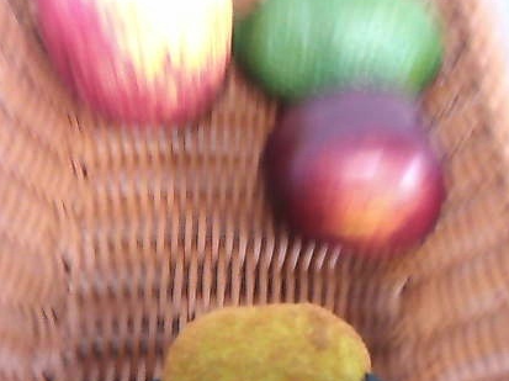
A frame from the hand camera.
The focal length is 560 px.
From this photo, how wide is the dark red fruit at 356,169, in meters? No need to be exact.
0.06 meters
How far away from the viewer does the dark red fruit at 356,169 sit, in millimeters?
175 millimeters
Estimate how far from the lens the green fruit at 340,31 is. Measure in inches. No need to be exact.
8 inches
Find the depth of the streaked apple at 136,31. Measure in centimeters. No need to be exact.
18 centimeters
